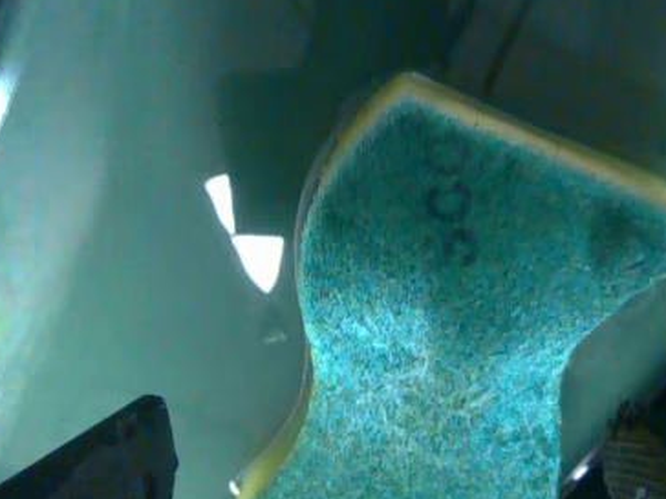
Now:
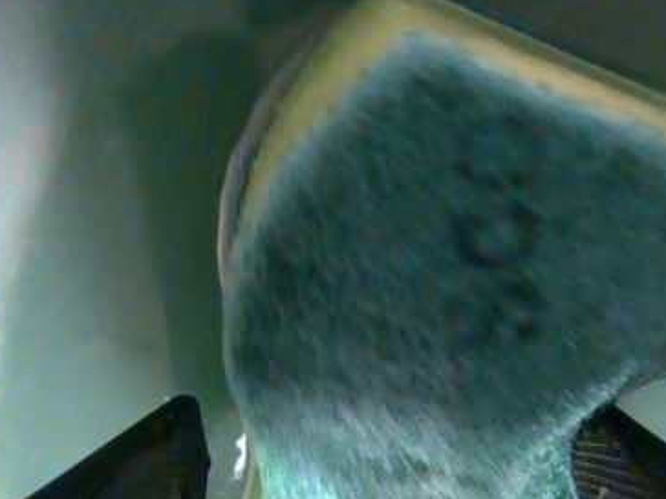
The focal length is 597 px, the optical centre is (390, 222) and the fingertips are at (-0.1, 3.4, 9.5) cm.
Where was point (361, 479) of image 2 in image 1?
[374, 368]
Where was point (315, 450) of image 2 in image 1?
[348, 346]
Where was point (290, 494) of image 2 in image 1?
[331, 382]
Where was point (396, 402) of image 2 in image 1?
[396, 308]
